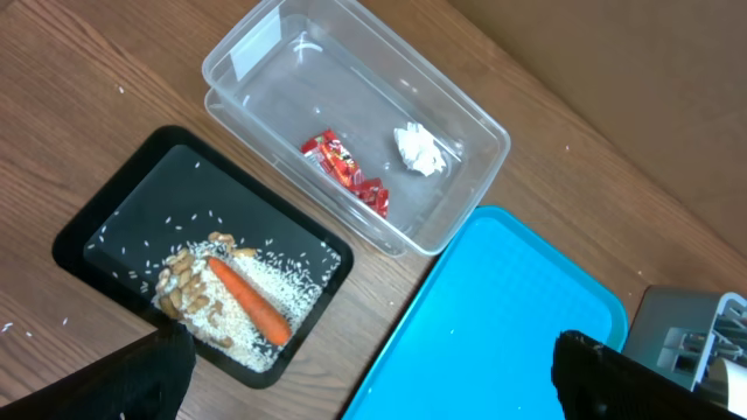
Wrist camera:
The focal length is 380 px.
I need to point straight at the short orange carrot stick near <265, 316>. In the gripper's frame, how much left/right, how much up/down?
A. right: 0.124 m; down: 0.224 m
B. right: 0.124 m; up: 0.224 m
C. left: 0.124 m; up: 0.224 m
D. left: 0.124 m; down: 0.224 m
D. left: 0.124 m; down: 0.224 m
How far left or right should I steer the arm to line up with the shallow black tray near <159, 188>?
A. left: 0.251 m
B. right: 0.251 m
A. left: 0.251 m
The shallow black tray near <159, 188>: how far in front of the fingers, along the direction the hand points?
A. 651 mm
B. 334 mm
B. 334 mm
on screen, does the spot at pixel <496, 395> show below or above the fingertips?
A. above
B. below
B. below
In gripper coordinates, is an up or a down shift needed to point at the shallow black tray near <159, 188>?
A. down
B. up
A. down
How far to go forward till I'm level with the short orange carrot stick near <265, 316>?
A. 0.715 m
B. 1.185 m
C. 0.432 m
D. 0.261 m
D. 0.261 m
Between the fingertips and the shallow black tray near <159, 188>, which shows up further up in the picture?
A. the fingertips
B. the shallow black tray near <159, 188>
B. the shallow black tray near <159, 188>
